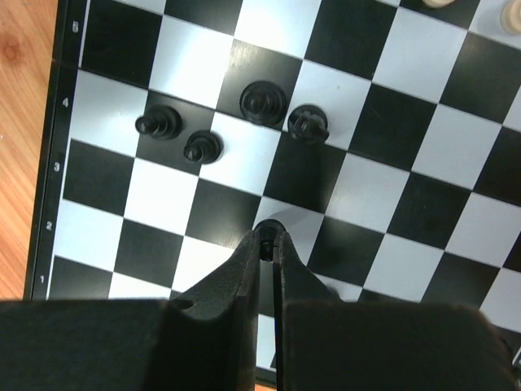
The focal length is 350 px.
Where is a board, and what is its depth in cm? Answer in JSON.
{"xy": [455, 201], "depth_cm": 16.6}
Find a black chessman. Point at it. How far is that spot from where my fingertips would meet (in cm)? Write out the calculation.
Where the fingertips would meet: at (269, 239), depth ≈ 14.9 cm
Black chessman: at (158, 124), depth ≈ 14.4 cm
Forward = object depth − fingertip depth = 14.4 − 14.9 = -0.5 cm
Right of the fingertips ≈ -4.6 cm
Down from the fingertips ≈ -4.8 cm
Distance = √(forward² + right² + down²) = √((-0.5)² + (-4.6)² + (-4.8)²) = 6.7 cm
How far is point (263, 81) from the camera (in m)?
0.150
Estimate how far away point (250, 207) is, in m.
0.170
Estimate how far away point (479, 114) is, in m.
0.155
